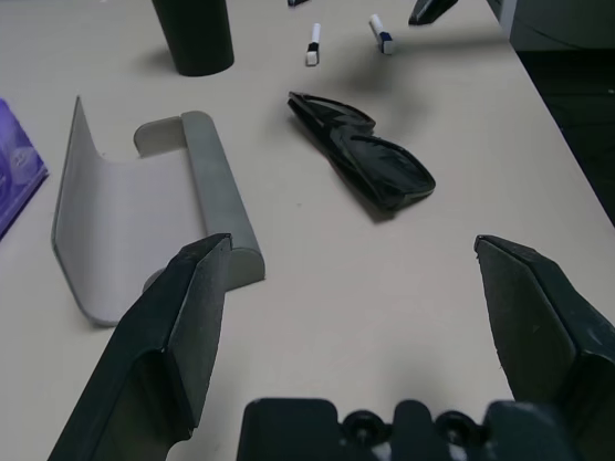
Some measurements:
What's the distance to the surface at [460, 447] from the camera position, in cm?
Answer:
5.8 cm from the camera.
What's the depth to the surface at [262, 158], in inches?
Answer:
11.9 in.
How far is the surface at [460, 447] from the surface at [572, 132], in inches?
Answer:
Estimated: 74.5 in.
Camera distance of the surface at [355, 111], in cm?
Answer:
The surface at [355, 111] sits about 32.1 cm away.
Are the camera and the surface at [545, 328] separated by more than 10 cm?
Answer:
no
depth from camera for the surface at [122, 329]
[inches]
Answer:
Close to 3.2 in.
